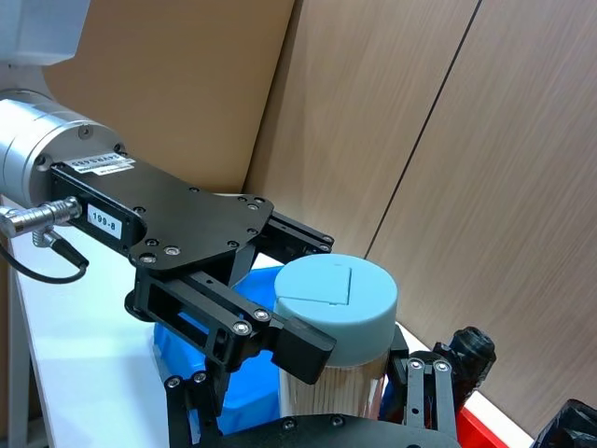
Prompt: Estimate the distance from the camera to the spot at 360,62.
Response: ~26.1 inches.

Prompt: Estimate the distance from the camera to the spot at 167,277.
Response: ~5.1 inches.

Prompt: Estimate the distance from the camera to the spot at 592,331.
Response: ~17.1 inches.

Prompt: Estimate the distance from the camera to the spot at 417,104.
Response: ~23.1 inches.

